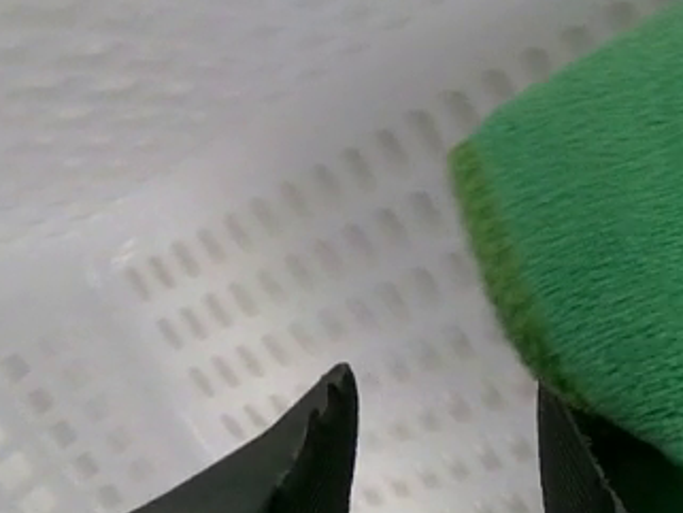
Camera distance of the spot at pixel (86,411)? Answer in a sentence. Answer: The range from the camera to the spot at pixel (86,411) is 23.2 cm.
Tell me the depth offset from the spot at pixel (677,286) to the spot at pixel (347,77). Answer in a sentence. Answer: The distance from the camera to the spot at pixel (347,77) exceeds that to the spot at pixel (677,286) by 8.3 cm.
Compute the depth of the spot at pixel (441,367) in camera coordinates. Answer in a sentence. Answer: The z-distance from the camera to the spot at pixel (441,367) is 20.9 cm.
